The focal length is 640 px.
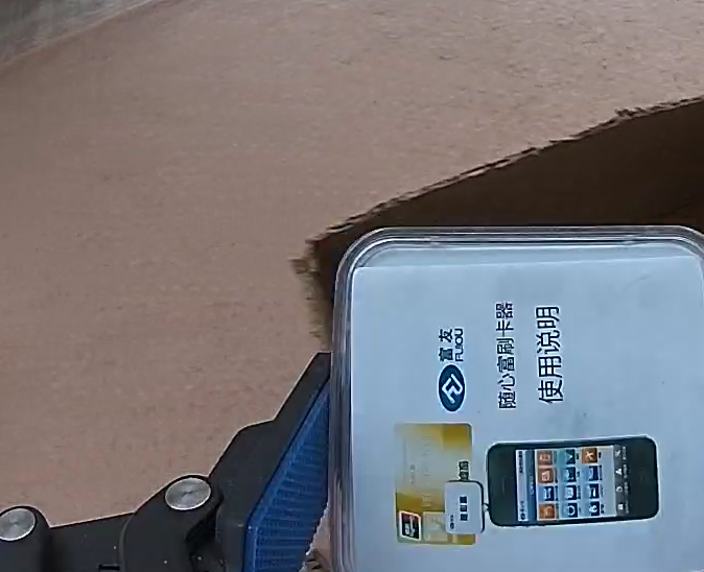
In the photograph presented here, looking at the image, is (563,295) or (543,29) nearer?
(563,295)

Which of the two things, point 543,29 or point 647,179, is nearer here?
point 647,179

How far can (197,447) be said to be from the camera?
0.224 m

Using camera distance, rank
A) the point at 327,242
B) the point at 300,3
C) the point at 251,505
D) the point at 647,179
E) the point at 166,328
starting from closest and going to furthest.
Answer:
the point at 251,505
the point at 327,242
the point at 647,179
the point at 166,328
the point at 300,3

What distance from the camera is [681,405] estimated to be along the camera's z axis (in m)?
0.092

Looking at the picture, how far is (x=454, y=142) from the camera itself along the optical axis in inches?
9.94

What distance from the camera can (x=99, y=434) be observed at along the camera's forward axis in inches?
9.10

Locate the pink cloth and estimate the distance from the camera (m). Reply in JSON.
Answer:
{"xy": [427, 26], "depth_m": 0.279}

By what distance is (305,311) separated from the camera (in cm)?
23.6

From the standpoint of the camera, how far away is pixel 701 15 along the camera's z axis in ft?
0.856

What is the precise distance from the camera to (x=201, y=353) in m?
0.237

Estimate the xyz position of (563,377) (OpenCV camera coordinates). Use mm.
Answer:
(33, 15, 98)

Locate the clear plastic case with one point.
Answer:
[532, 423]

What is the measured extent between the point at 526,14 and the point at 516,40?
0.060 feet

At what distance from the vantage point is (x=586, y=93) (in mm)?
253

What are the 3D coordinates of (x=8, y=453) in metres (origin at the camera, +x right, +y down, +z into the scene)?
(-0.146, 0.071, 0.234)

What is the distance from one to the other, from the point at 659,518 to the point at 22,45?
0.375 meters

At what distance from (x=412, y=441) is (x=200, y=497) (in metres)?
0.036

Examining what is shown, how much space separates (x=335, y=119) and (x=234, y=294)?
8.5 centimetres
